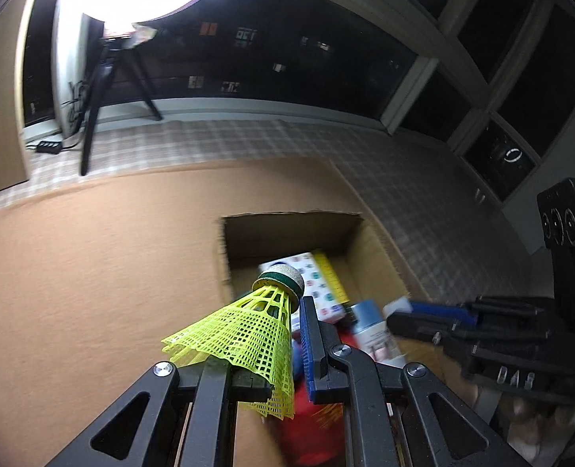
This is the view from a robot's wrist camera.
[INFO] open cardboard box (x, y): (292, 237)
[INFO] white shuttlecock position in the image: not in the image
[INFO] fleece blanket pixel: can't see any fleece blanket
[INFO] yellow plastic shuttlecock pixel: (248, 328)
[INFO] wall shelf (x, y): wall shelf not found
